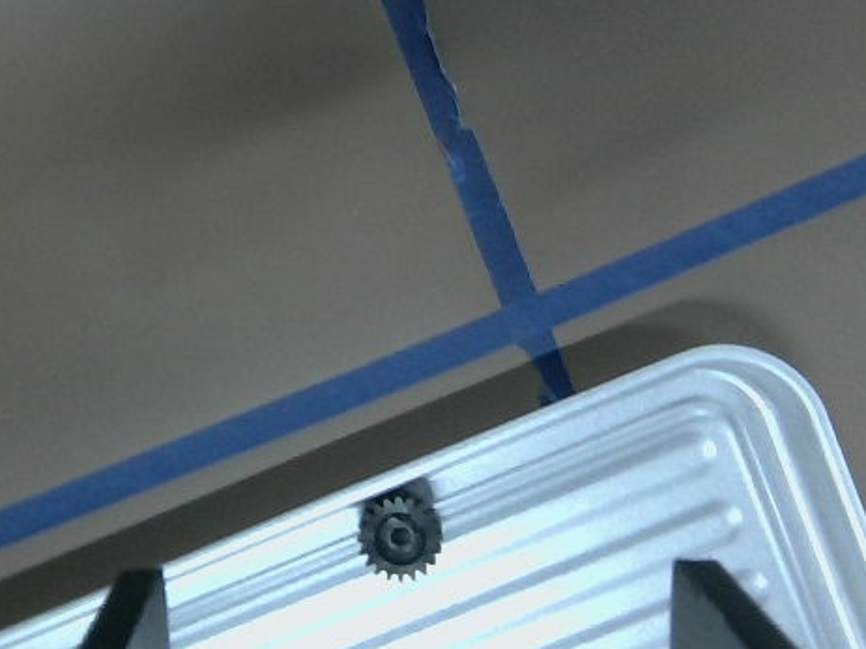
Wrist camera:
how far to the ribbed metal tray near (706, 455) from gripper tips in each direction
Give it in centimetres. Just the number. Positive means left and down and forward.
[-8.1, -0.3, 6.9]
